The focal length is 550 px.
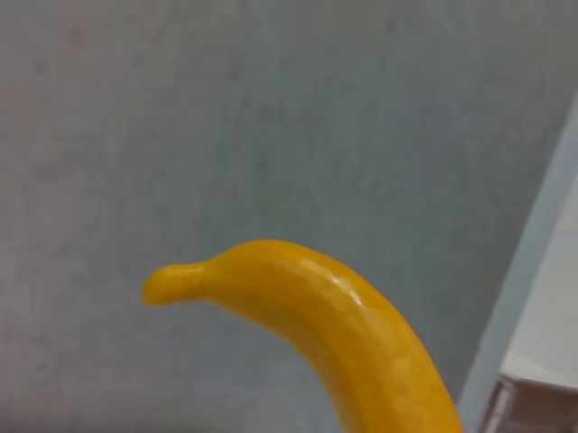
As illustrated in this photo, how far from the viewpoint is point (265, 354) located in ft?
2.179

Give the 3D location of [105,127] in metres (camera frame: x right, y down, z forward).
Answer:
(-0.170, -0.088, 0.530)

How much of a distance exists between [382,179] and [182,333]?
0.300 metres

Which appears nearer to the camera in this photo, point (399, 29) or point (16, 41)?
point (16, 41)

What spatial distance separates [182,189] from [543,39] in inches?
20.48

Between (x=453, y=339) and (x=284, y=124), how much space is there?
42.5cm

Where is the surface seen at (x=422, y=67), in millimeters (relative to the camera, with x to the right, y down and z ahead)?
(167, -182, 664)

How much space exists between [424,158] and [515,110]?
0.158 meters

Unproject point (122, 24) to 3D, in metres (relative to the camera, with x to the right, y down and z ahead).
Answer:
(-0.149, -0.180, 0.514)

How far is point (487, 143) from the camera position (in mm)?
743

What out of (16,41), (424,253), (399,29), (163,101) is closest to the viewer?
(16,41)

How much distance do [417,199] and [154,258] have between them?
0.343 metres

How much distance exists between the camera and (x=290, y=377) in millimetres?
690

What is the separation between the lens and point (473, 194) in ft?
2.483

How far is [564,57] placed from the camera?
0.761m

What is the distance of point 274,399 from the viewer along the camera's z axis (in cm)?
68.6

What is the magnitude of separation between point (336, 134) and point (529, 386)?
3.220ft

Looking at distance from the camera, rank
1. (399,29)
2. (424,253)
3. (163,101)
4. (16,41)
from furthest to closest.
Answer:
(424,253)
(399,29)
(163,101)
(16,41)

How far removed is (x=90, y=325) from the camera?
563 mm

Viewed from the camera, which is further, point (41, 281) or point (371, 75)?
point (371, 75)

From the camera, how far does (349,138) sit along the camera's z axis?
647mm

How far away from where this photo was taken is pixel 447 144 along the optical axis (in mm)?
712

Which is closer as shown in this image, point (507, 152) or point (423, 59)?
point (423, 59)
